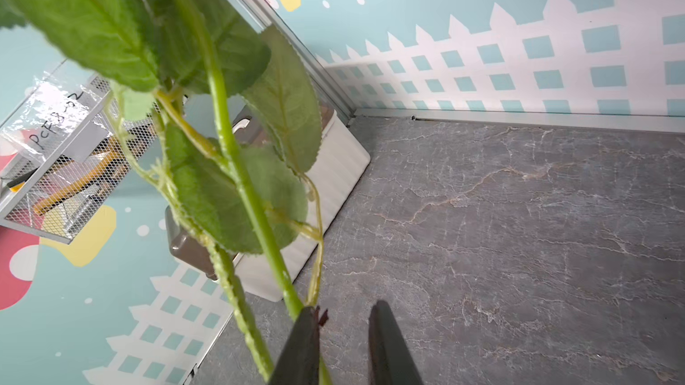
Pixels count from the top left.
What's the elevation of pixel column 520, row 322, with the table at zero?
0 millimeters
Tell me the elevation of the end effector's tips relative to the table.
283 millimeters
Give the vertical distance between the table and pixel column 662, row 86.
18 millimeters
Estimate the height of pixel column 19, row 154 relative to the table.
429 millimeters
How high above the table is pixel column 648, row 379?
0 millimeters
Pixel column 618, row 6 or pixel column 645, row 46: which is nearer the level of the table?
pixel column 645, row 46
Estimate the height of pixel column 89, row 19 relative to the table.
381 millimeters
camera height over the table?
363 millimeters
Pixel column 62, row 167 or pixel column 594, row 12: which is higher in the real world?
pixel column 62, row 167
